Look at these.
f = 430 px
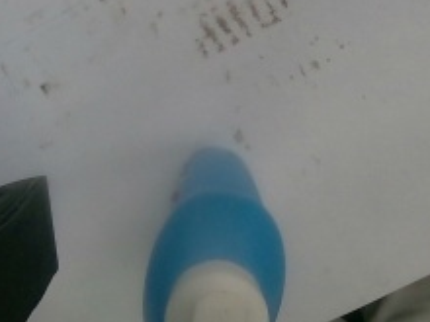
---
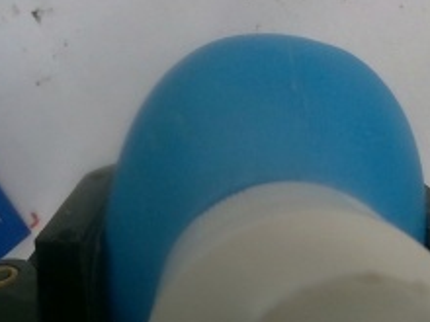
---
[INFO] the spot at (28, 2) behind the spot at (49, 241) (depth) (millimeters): 187
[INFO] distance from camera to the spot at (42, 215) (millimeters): 287
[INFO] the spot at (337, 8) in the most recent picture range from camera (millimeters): 268
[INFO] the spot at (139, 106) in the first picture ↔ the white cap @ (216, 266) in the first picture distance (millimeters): 192
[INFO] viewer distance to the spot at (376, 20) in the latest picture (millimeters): 271
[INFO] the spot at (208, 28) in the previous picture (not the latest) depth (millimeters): 298
